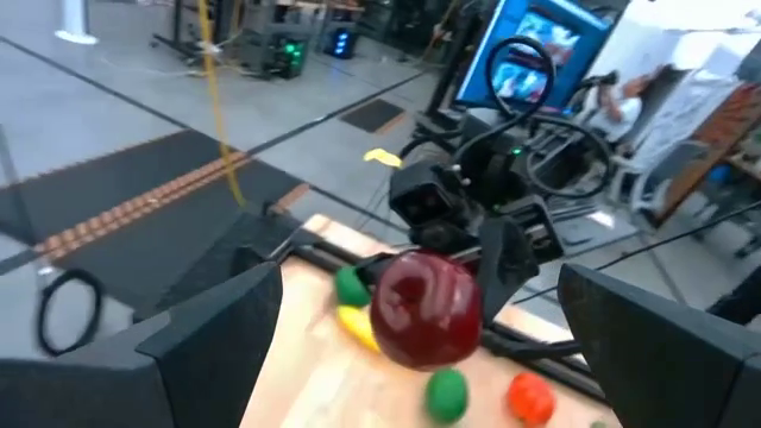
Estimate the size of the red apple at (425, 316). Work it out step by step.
Real span: about 7.2 cm
Endpoints: (425, 253), (425, 369)
Span in the image = 369 - 253 = 116 px
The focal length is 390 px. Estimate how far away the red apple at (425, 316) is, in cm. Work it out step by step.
Depth = focal length * real span / span in the image = 390 * 7.2 / 116 = 24.2 cm
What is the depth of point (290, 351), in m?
0.598
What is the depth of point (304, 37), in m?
4.563
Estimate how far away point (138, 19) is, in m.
4.514
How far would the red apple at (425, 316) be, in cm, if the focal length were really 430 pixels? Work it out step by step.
Depth = focal length * real span / span in the image = 430 * 7.2 / 116 = 26.7 cm
